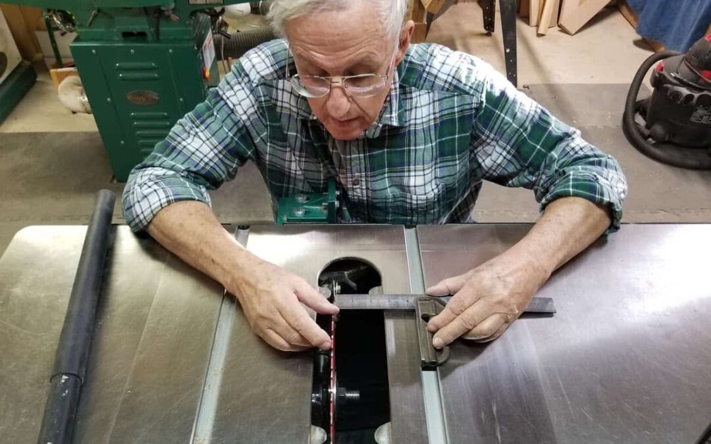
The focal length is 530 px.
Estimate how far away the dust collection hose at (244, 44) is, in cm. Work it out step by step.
Opposite edges: (214, 45), (277, 37)
Actual size: about 30.1 cm
Size in the image = sqrt((277 - 214)^2 + (45 - 37)^2) = 64 px
Depth = focal length * actual size / size in the image = 530 * 30.1 / 64 = 249.3 cm
